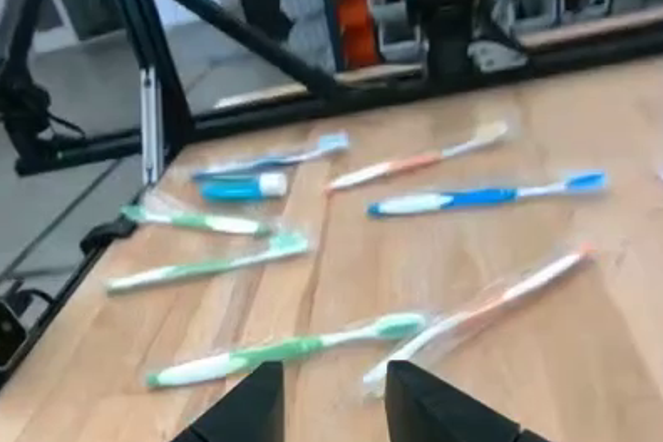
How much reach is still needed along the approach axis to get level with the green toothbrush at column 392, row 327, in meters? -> 0.207
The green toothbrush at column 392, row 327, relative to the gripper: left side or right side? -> right
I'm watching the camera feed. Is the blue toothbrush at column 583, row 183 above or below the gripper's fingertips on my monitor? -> above
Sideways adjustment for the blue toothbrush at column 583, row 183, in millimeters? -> right: 218
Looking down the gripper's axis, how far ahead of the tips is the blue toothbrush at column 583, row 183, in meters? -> 0.317
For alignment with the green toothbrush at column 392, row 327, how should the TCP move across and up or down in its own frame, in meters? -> right: 0.056 / down: 0.083
